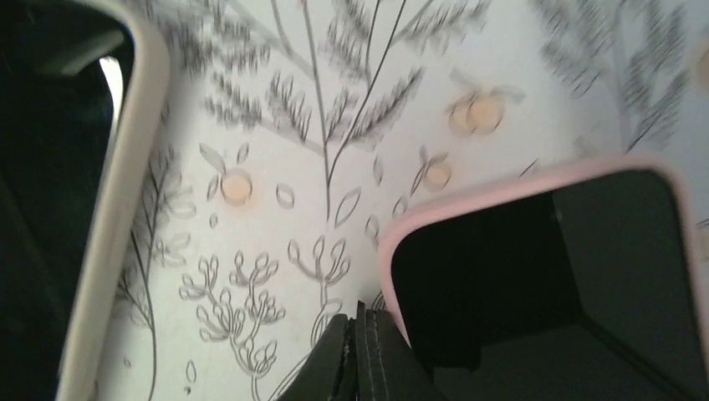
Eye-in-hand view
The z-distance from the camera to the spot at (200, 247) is 10 centimeters.
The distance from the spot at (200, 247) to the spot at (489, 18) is 10 centimeters.
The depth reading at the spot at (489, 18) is 9 centimeters.
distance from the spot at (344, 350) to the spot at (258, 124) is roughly 6 centimeters
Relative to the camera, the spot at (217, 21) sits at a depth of 9 centimeters.
